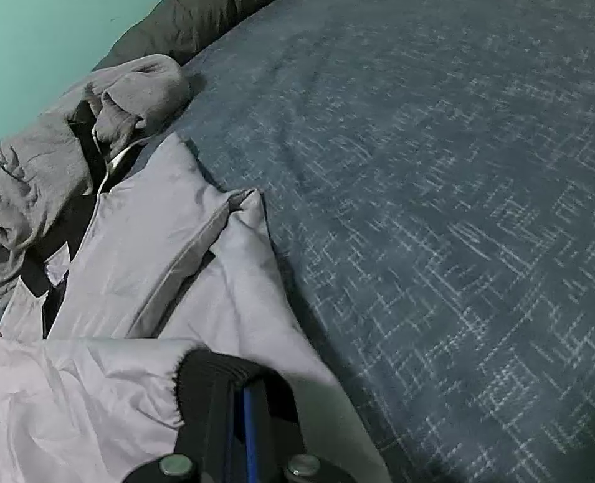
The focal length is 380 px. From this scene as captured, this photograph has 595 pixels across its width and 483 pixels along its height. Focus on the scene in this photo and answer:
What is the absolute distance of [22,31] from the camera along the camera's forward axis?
0.83 m

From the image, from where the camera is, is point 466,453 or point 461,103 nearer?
point 466,453

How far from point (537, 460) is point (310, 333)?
12.8 cm

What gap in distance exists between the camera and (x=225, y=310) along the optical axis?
0.740 ft

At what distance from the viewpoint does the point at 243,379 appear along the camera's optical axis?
113 mm

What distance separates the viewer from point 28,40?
851 mm

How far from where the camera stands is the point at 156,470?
66 mm

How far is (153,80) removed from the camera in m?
0.58

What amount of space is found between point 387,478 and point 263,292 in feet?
0.38

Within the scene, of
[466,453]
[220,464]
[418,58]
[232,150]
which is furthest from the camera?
[232,150]

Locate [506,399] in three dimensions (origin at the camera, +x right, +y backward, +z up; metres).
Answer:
(0.078, -0.115, -0.053)

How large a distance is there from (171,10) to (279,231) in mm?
776

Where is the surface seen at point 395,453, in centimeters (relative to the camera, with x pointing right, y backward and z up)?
(4.0, -12.5, -7.8)

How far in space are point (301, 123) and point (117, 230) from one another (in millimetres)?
218

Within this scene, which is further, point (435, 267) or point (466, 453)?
point (435, 267)

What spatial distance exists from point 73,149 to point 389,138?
1.809 ft

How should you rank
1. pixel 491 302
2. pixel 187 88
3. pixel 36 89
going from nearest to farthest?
pixel 491 302, pixel 187 88, pixel 36 89

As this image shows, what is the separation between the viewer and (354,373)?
0.16 m

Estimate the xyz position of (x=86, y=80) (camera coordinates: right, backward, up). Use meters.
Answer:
(-0.426, -0.671, 0.360)

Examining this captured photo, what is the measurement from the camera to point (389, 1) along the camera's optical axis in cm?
41.9

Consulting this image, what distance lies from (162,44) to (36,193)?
1.447 feet

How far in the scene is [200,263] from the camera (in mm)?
275

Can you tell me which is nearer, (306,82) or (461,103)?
(461,103)
